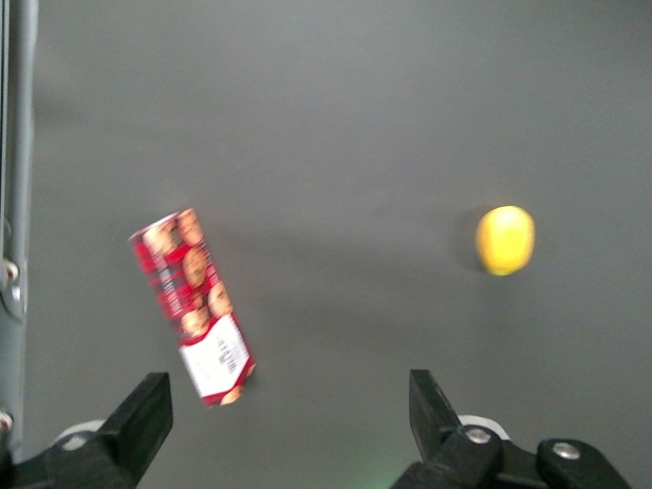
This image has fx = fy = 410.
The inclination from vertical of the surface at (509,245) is 63°.
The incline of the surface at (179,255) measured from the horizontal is 75°.
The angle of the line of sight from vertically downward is 16°.
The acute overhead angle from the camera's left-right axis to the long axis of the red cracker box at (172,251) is 72°.
